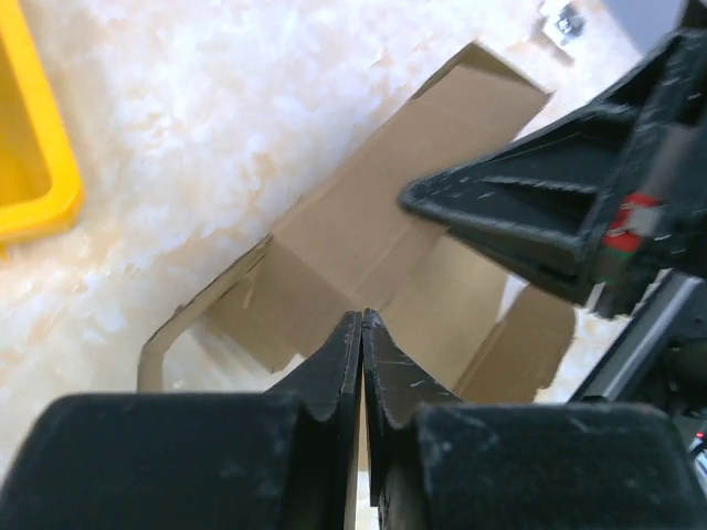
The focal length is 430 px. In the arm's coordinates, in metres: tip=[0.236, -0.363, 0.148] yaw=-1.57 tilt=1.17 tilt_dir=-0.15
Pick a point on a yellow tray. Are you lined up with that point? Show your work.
Yellow tray: at (28, 209)
Spot straight below the gripper: (291, 351)
Offset right in the picture ≈ -0.131 m
Offset up in the picture ≈ 0.052 m
Picture right, in the arm's axes = (cos(yaw), sin(yaw)) = (cos(-1.57), sin(-1.57)) = (0.001, -1.000)
Picture up, in the arm's axes = (-sin(yaw), cos(yaw)) = (1.000, 0.001)
Move = offset right * picture right + offset up * picture up = -0.131 * (0.001, -1.000) + 0.052 * (1.000, 0.001) = (0.052, 0.131) m
Goal = tip + move = (0.236, -0.363) + (0.052, 0.131) = (0.288, -0.232) m
Length of the move = sqrt(0.052^2 + 0.131^2) = 0.141 m
Lined up (within 0.02 m)? 0.141 >= 0.02, so no
